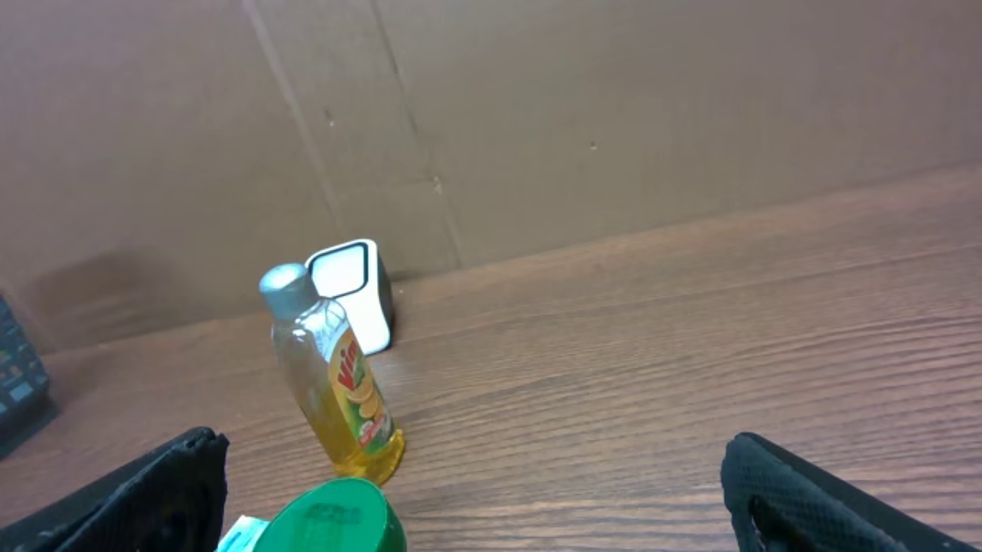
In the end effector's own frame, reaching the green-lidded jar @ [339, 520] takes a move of seven centimetres left, thirteen centimetres down and nine centimetres forward.
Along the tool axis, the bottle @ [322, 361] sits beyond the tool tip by nineteen centimetres.
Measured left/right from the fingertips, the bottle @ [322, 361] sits ten centimetres left.
